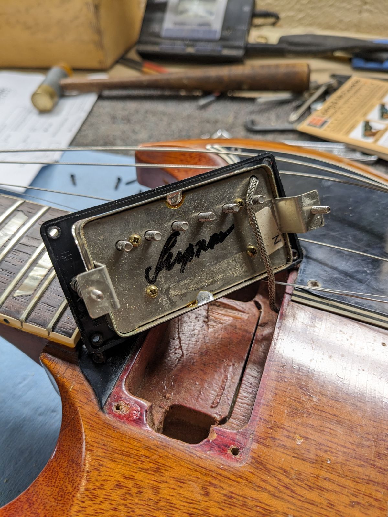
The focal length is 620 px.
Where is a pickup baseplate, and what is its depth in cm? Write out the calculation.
Location: (173, 248)
Endpoints: (63, 289), (316, 194)
Size in pixels = sqrt((316 - 63)^2 + (289 - 194)^2) = 270 px
Physical size: about 9.5 cm
Depth = focal length * physical size / size in pixels = 620 * 9.5 / 270 = 21.8 cm
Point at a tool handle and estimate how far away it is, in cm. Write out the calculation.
Location: (207, 79)
Endpoints: (62, 84), (309, 75)
Size in pixels = sqrt((309 - 62)^2 + (84 - 75)^2) = 247 px
Physical size: about 18.0 cm
Depth = focal length * physical size / size in pixels = 620 * 18.0 / 247 = 45.2 cm
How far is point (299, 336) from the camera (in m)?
0.231
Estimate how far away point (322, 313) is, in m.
0.238
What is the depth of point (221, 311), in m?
0.254
